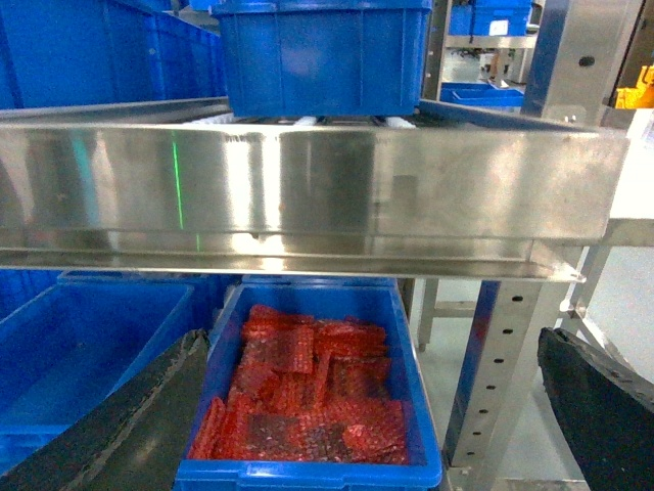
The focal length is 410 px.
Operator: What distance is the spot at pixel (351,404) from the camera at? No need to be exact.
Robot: 658 millimeters.
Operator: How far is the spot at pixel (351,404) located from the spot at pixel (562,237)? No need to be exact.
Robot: 482 millimeters.
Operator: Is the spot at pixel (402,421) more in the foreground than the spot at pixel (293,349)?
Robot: Yes.
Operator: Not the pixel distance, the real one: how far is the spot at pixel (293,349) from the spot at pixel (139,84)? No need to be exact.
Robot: 537 millimeters.
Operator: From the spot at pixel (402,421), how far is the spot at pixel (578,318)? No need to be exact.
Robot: 867 millimeters.
